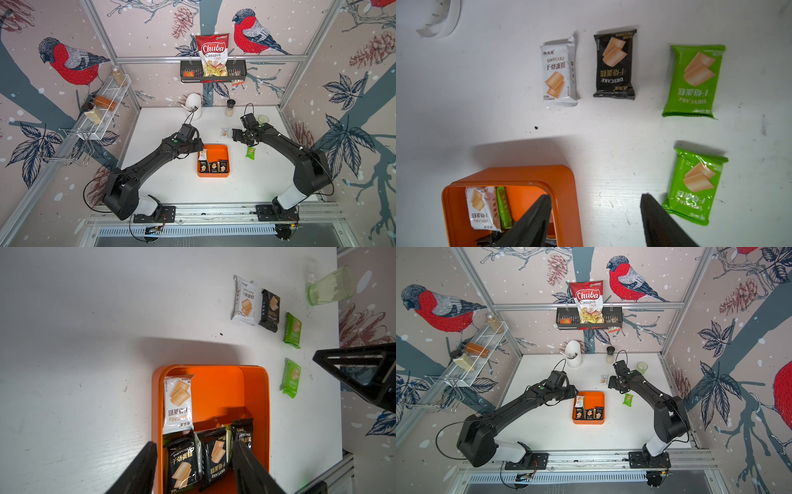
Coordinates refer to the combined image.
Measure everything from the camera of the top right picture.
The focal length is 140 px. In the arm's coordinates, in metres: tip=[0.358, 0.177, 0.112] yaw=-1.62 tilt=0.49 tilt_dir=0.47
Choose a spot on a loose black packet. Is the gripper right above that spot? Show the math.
Loose black packet: at (614, 65)
Where the gripper would land: (613, 158)
Gap right in the picture ≈ 0.002 m
Gap up in the picture ≈ 0.113 m
Picture right, in the arm's axes = (cos(yaw), sin(yaw)) = (cos(-1.62), sin(-1.62)) = (-0.049, -0.999)
Picture up, in the arm's axes = (-sin(yaw), cos(yaw)) = (0.999, -0.049)
Move = gap right × picture right + gap up × picture up = 0.002 × (-0.049, -0.999) + 0.113 × (0.999, -0.049) = (0.113, -0.008) m
New position = tip + move = (0.358, 0.177) + (0.113, -0.008) = (0.471, 0.169) m
Length of the move = √(0.113² + (-0.008)²) = 0.113 m
Lined up (within 0.02 m)? 0.113 ≥ 0.02, so no
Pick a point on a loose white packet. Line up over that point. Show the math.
Loose white packet: at (559, 75)
Where the gripper would land: (613, 158)
Gap right in the picture ≈ -0.072 m
Gap up in the picture ≈ 0.107 m
Picture right, in the arm's axes = (cos(yaw), sin(yaw)) = (cos(-1.62), sin(-1.62)) = (-0.049, -0.999)
Picture up, in the arm's axes = (-sin(yaw), cos(yaw)) = (0.999, -0.049)
Move = gap right × picture right + gap up × picture up = -0.072 × (-0.049, -0.999) + 0.107 × (0.999, -0.049) = (0.110, 0.067) m
New position = tip + move = (0.358, 0.177) + (0.110, 0.067) = (0.468, 0.244) m
Length of the move = √(0.110² + 0.067²) = 0.129 m
Lined up before the move (within 0.02 m)? 0.129 ≥ 0.02, so no
